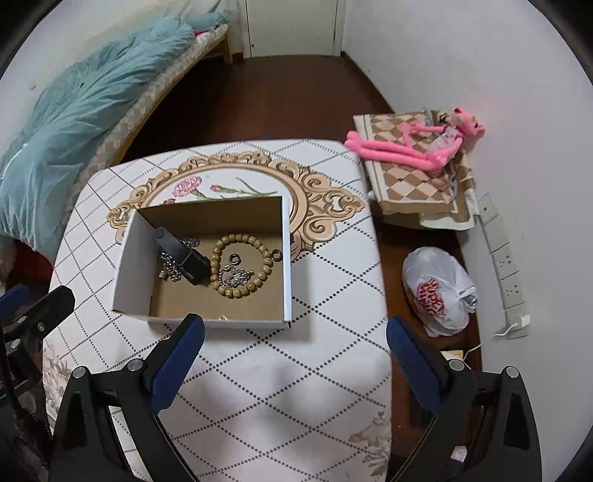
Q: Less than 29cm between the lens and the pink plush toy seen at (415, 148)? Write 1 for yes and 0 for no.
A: 0
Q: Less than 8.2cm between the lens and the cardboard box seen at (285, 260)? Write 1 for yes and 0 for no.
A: 0
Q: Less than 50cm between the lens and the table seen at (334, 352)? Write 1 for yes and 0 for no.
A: 1
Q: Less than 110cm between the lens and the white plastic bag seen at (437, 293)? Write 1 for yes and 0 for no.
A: 1
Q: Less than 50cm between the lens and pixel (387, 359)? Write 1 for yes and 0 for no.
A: 1
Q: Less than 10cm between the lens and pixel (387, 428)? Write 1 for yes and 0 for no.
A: 0
